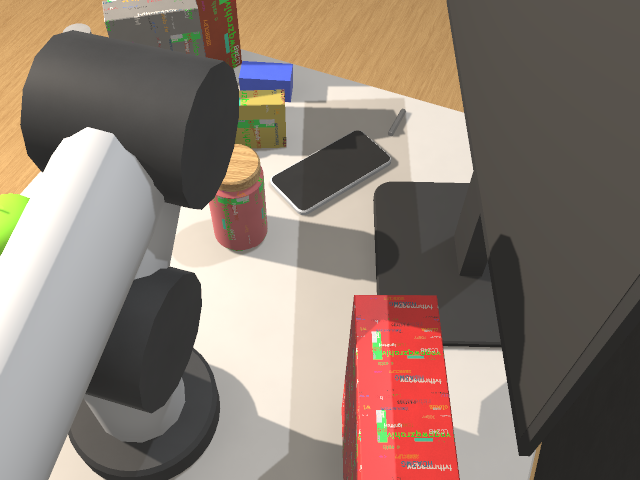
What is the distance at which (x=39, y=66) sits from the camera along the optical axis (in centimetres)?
43.7

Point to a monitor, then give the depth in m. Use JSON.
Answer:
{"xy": [532, 200], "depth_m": 0.456}

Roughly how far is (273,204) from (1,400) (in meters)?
0.467

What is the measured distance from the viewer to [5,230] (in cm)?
68.6

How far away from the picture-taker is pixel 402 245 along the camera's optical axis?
29.77 inches

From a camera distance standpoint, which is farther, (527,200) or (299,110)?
(299,110)

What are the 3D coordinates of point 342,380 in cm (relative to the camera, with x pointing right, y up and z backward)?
(2.3, -14.1, -66.8)

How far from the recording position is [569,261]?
15.21 inches

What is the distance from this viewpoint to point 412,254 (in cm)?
74.9

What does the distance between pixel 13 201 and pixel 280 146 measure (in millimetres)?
321

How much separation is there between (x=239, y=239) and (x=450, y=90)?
5.173ft

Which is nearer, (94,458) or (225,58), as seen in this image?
(94,458)

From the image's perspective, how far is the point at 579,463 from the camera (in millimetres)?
1102

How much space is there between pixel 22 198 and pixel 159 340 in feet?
1.136

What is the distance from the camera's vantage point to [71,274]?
399 millimetres

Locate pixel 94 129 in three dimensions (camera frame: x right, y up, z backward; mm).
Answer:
(-145, 71, -430)

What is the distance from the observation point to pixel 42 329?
1.267 ft

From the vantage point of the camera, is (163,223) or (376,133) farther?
(376,133)

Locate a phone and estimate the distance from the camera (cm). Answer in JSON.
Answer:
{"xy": [330, 172], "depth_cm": 82.3}
